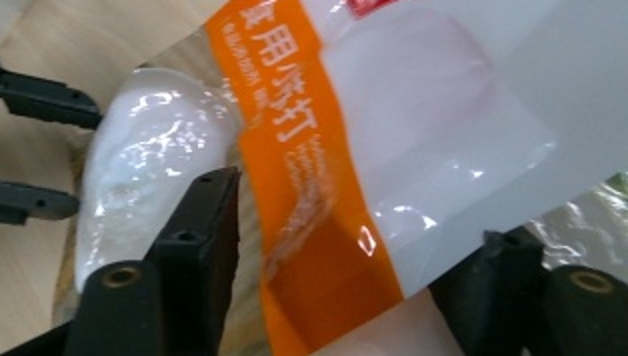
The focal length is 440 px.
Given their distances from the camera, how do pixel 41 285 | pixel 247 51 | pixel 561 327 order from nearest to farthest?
1. pixel 561 327
2. pixel 247 51
3. pixel 41 285

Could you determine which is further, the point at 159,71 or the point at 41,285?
the point at 41,285

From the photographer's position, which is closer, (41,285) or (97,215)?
(97,215)

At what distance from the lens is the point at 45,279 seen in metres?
0.203

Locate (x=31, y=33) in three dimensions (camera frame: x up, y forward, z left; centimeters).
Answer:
(9.7, 27.4, 18.9)

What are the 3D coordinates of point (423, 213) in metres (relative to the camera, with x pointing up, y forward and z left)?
(-0.008, 0.102, -0.025)

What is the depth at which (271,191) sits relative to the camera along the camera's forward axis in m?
0.123

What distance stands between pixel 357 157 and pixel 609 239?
0.059 metres

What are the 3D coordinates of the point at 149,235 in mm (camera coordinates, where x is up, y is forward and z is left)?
(-19, 142, 55)

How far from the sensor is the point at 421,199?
0.103m

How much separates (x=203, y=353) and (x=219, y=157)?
84 mm

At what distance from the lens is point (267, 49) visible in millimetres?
150

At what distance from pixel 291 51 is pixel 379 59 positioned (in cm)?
4.0

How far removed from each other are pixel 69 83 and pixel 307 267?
0.208 meters

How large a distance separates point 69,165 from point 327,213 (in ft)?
0.570

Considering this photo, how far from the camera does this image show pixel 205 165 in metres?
0.147

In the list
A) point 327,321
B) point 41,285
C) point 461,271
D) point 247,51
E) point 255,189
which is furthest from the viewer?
point 41,285

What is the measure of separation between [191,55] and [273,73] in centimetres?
3.4

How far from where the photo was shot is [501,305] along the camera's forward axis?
7.4 centimetres

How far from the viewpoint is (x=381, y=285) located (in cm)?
10.3

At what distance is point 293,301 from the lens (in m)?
0.109

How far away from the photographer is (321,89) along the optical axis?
0.124 metres

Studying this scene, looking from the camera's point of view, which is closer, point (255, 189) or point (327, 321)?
point (327, 321)
